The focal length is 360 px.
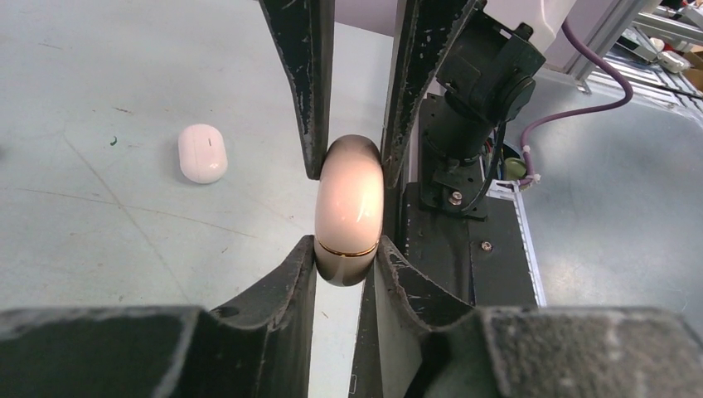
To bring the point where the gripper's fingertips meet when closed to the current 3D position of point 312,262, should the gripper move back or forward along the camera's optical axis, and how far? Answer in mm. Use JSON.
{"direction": "back", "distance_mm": 22}

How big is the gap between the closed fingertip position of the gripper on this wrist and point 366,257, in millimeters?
32

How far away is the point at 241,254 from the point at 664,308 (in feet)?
1.281

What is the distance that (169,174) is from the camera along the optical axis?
0.320 m

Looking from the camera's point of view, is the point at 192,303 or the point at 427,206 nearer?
the point at 192,303

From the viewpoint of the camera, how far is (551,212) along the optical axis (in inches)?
15.24

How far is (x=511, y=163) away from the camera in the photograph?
0.420m

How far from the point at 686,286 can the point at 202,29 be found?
0.644 metres

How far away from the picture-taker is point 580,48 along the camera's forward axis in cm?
34.7

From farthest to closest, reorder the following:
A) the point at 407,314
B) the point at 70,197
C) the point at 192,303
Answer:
the point at 70,197
the point at 192,303
the point at 407,314

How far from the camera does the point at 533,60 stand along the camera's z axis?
0.943 feet

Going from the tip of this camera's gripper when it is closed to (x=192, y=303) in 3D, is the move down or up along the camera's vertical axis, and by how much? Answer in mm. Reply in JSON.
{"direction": "down", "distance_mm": 56}

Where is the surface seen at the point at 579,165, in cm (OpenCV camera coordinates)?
(29.0, -4.4, 45.6)

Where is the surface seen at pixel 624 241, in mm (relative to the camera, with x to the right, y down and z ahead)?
(292, 45, 381)

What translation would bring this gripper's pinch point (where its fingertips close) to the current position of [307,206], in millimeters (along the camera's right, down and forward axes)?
(-40, -12, 181)

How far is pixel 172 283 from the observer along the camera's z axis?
259 mm

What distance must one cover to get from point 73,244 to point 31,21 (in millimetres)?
341

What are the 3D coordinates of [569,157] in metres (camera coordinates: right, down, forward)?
(0.282, -0.055, 0.463)

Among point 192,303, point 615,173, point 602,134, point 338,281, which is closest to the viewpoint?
point 338,281

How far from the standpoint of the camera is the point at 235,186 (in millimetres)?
327

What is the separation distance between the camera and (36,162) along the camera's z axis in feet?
0.984

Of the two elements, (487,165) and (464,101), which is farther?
(487,165)

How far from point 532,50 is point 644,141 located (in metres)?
0.390

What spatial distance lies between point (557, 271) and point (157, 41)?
20.83 inches

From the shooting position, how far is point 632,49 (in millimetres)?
772

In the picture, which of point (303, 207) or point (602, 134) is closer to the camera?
point (303, 207)

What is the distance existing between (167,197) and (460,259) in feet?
0.860
